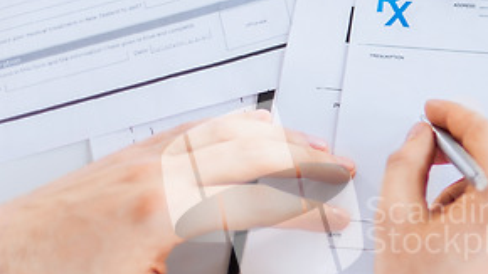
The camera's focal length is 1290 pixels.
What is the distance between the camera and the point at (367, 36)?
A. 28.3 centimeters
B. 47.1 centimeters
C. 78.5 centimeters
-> C
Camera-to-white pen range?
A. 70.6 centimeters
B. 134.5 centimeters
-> A
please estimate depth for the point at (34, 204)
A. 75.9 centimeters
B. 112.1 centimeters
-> A
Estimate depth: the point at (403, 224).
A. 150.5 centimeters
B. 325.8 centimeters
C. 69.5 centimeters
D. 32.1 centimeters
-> C
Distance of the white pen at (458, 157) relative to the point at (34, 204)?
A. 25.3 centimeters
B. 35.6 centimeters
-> A
